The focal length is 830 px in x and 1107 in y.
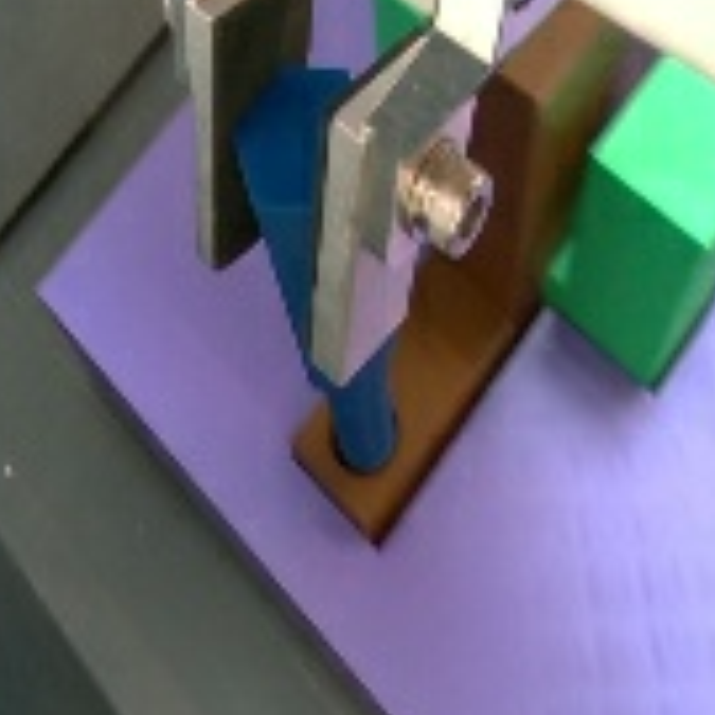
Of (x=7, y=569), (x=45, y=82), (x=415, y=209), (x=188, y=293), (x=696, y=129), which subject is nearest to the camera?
(x=415, y=209)

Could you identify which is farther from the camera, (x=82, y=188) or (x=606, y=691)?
(x=82, y=188)

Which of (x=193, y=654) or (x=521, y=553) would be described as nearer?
(x=521, y=553)

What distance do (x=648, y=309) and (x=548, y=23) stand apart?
0.210 ft

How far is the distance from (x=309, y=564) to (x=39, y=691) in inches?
3.77

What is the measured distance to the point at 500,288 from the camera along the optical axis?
0.762 feet

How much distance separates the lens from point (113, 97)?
1.196ft

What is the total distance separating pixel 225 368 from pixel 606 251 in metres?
0.11

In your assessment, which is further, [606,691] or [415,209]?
[606,691]

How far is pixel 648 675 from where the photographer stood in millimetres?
214

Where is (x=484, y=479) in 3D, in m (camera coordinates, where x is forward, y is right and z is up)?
(0.235, 0.034, -0.026)

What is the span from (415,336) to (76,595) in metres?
0.14

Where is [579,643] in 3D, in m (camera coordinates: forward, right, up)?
(0.218, 0.056, -0.055)

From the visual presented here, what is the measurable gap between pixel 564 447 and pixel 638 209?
0.06 meters

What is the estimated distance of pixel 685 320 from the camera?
0.741ft

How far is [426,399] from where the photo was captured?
0.772 feet

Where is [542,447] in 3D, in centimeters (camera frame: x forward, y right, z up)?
(23.7, 5.0, -1.9)

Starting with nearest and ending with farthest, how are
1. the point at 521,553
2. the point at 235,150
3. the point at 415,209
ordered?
the point at 415,209 < the point at 235,150 < the point at 521,553

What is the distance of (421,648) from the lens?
0.722 feet

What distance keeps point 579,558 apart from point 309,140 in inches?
4.83

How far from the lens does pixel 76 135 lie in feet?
1.17

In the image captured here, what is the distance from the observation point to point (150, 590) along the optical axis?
285 mm

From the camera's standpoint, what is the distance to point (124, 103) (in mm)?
363
